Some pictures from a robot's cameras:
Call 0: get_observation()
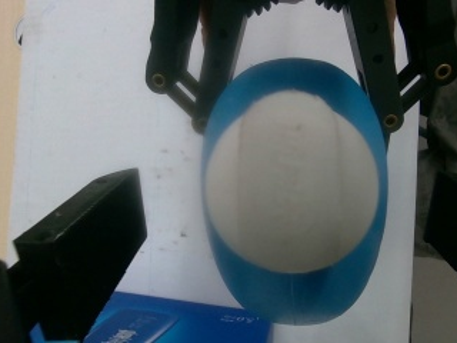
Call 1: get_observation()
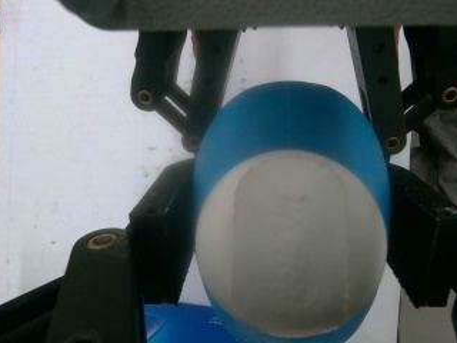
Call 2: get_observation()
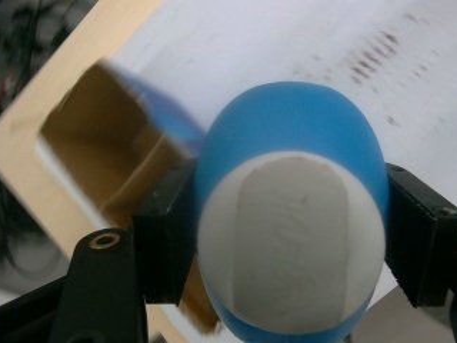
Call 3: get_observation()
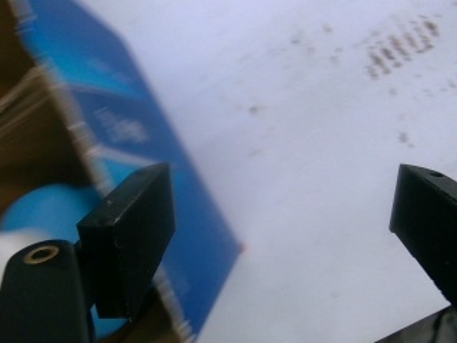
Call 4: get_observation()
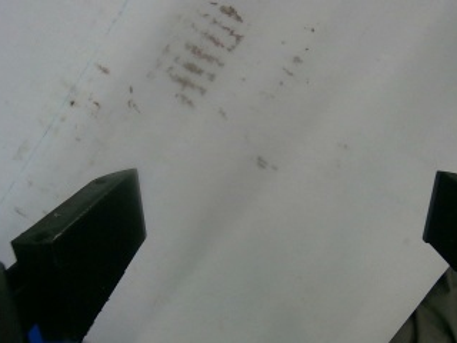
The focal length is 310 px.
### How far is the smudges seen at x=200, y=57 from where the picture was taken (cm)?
21 cm

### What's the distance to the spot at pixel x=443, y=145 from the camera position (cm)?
21 cm

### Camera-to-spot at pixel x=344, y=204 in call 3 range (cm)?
29 cm

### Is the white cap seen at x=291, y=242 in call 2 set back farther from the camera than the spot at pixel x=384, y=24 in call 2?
no

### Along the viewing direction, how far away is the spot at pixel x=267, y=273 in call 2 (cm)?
6 cm

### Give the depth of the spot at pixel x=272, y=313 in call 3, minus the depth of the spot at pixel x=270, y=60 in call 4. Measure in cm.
10 cm

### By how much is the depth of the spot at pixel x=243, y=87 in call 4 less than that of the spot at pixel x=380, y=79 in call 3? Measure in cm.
7 cm

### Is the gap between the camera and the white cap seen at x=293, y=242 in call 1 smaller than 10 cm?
yes

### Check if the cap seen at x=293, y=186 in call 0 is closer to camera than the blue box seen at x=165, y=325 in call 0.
yes

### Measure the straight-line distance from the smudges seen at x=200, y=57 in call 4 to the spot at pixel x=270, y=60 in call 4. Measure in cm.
5 cm

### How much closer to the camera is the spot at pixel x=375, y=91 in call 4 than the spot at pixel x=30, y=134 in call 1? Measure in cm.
20 cm

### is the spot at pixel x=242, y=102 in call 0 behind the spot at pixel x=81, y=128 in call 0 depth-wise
no

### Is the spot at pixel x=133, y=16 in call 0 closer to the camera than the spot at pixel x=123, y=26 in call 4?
no

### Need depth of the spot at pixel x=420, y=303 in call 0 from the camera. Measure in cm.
92 cm

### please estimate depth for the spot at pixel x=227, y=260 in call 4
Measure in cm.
23 cm

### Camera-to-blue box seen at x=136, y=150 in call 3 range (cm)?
20 cm

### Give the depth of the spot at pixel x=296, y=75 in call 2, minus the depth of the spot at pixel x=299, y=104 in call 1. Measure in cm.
33 cm

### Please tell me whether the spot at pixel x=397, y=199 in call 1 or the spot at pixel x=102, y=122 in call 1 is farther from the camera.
the spot at pixel x=102, y=122 in call 1

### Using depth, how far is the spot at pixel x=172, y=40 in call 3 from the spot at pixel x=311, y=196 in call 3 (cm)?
21 cm

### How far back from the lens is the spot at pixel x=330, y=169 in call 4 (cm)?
22 cm

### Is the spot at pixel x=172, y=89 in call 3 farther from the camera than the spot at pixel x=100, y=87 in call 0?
no

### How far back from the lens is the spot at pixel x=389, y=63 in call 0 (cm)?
8 cm

